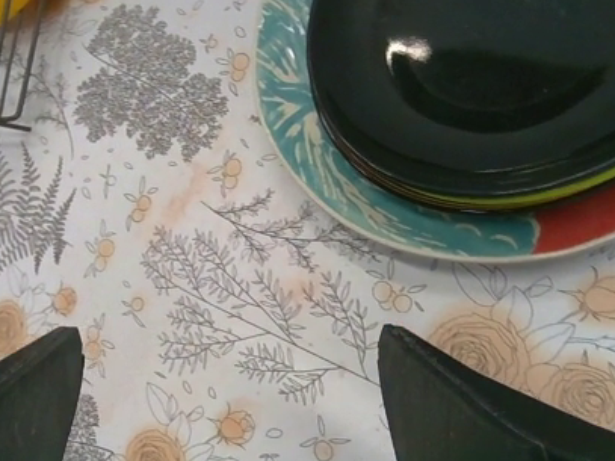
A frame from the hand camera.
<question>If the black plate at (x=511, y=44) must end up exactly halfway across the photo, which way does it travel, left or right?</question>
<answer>Left</answer>
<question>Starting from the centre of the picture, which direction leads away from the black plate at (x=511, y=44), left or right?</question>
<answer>Left</answer>
